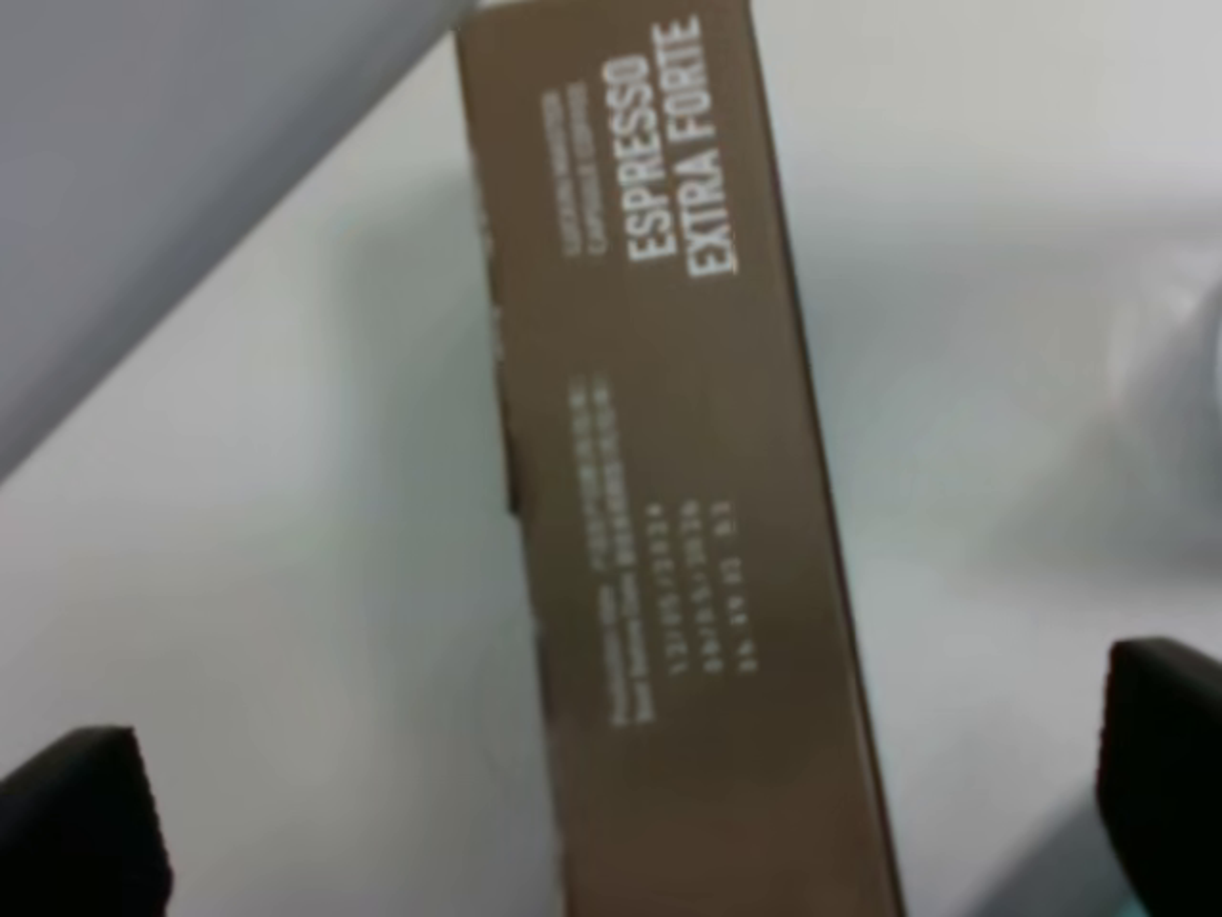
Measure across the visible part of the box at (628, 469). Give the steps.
Physical size: about 3.3 cm
Endpoints: (506, 487), (821, 443)
Size in the image = sqrt((821 - 506)^2 + (487 - 443)^2) = 318 px
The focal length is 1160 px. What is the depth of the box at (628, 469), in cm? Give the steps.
Depth = focal length * physical size / size in the image = 1160 * 3.3 / 318 = 12.0 cm
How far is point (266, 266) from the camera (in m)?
0.204
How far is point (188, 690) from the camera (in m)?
0.193
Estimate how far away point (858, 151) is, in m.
0.186
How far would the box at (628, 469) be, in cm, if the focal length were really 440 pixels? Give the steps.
Depth = focal length * physical size / size in the image = 440 * 3.3 / 318 = 4.6 cm
